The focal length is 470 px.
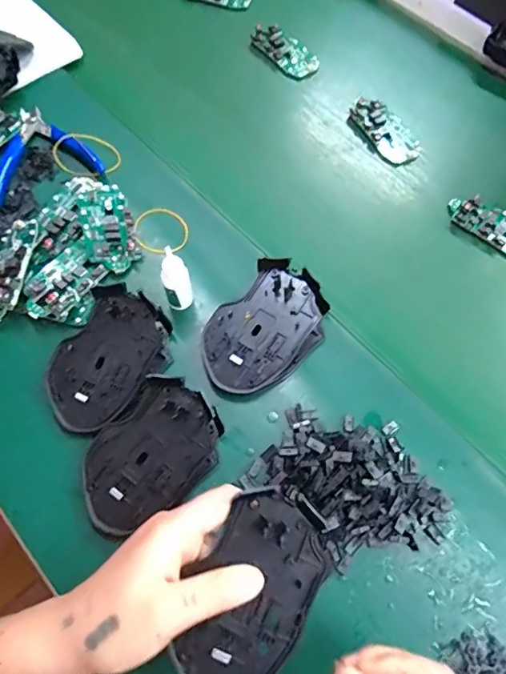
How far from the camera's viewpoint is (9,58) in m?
0.506

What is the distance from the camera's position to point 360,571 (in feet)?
1.088

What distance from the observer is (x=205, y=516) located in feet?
0.895

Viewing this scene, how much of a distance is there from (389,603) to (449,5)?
709mm

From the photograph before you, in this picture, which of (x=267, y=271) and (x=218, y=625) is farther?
(x=267, y=271)

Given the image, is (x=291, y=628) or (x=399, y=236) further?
(x=399, y=236)

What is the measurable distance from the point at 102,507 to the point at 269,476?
0.123 m

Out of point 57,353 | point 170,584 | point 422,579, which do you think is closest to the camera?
point 170,584

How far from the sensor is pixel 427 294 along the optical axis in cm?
48.4

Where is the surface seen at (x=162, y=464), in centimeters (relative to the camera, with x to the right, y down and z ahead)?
(-6.7, 9.4, 34.3)

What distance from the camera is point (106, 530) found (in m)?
0.331

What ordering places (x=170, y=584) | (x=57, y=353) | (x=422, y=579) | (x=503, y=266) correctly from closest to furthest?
(x=170, y=584)
(x=422, y=579)
(x=57, y=353)
(x=503, y=266)

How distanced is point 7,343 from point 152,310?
13.3cm

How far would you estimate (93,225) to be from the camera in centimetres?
43.2

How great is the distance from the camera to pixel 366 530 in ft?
1.101

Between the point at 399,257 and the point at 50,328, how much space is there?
1.133 feet

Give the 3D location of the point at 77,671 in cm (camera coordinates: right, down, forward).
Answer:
(-9.3, 17.7, 24.7)

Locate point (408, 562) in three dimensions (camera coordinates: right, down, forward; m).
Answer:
(0.111, 0.161, 0.334)

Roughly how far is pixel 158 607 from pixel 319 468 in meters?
0.146

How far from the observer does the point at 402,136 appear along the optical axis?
1.683ft

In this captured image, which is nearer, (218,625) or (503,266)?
(218,625)

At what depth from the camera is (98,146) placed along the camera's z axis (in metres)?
0.476
